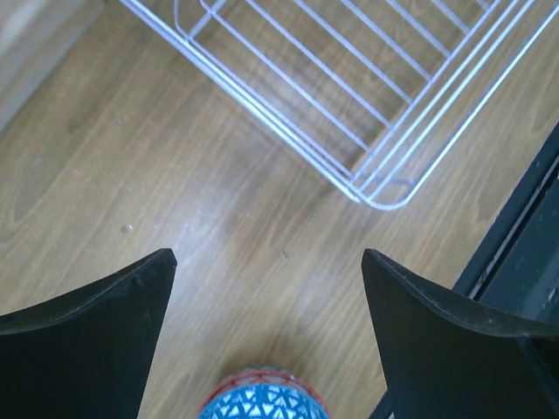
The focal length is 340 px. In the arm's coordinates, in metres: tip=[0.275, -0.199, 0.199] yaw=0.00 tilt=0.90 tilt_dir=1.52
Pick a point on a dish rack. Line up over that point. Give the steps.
Dish rack: at (354, 80)
Going straight down, the gripper lands at: (263, 237)
Offset right in the picture ≈ 0.090 m
Offset up in the picture ≈ 0.153 m
Picture right, in the arm's axes = (cos(yaw), sin(yaw)) = (cos(0.00), sin(0.00)) = (1.000, 0.000)
Picture up, in the arm's axes = (-sin(yaw), cos(yaw)) = (0.000, 1.000)
Move = offset right × picture right + offset up × picture up = 0.090 × (1.000, 0.000) + 0.153 × (0.000, 1.000) = (0.090, 0.153) m
Target = tip + move = (0.275, -0.199) + (0.090, 0.153) = (0.365, -0.046) m
Length of the move = √(0.090² + 0.153²) = 0.178 m
Lined up before the move (within 0.02 m)? 0.178 ≥ 0.02, so no
